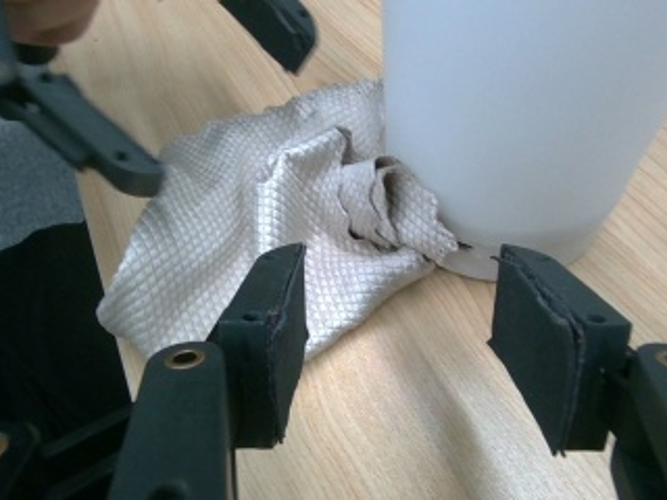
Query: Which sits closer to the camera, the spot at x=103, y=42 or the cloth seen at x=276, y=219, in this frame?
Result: the cloth seen at x=276, y=219
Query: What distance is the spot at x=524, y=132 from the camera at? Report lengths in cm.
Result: 10.6 centimeters
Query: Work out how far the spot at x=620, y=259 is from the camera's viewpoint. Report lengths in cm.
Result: 15.8 centimeters
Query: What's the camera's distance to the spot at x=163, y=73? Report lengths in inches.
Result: 10.5 inches
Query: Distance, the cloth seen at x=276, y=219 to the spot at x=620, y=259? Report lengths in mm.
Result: 125 millimeters
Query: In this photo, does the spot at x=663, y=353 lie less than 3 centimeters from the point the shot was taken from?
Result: no
